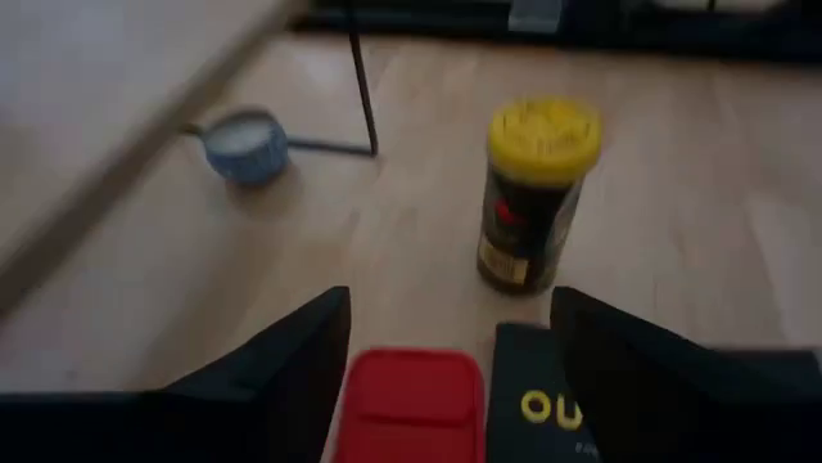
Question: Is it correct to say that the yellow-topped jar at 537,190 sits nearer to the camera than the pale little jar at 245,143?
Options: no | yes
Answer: yes

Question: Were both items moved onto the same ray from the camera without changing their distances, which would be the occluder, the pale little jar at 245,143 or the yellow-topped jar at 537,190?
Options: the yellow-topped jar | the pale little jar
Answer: the yellow-topped jar

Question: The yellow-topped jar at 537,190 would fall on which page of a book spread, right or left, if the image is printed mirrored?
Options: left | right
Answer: left

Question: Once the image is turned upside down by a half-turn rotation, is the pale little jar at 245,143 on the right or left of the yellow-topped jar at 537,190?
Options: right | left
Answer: right

